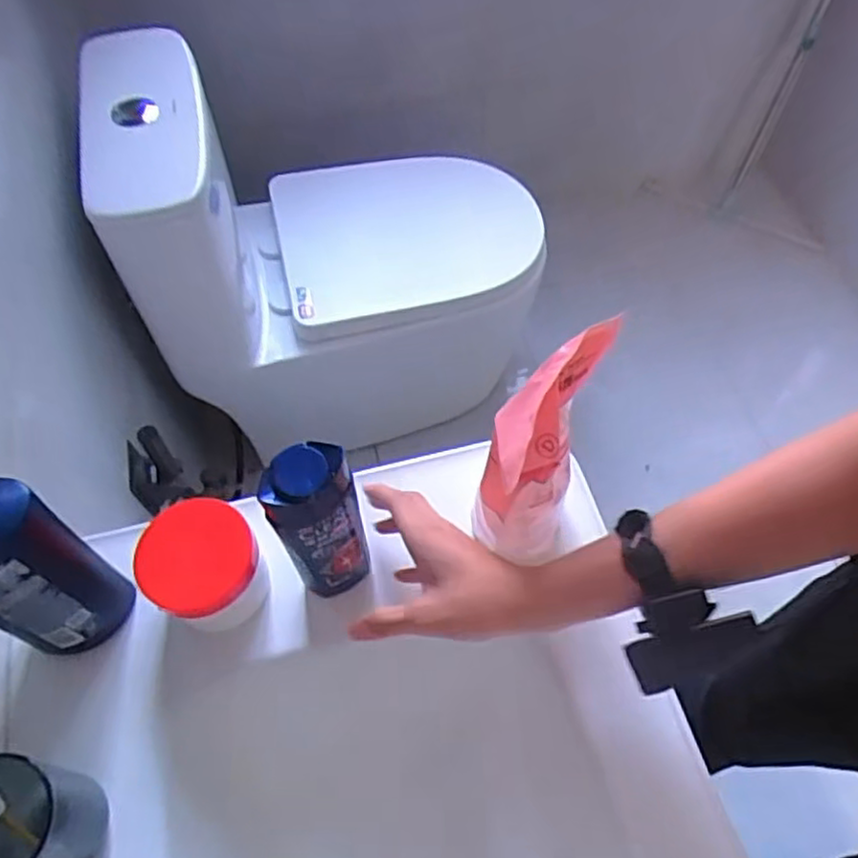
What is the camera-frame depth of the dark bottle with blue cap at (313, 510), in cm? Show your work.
Edge pixels: (290, 446), (343, 592)
True span across the line of sight ≈ 10.3 cm
Apparent span = √((343 - 290)² + (592 - 446)²) = 155 px
Focal length ≈ 710 px
Distance = focal length × true span / apparent span = 710 × 10.3 / 155 = 47.2 cm
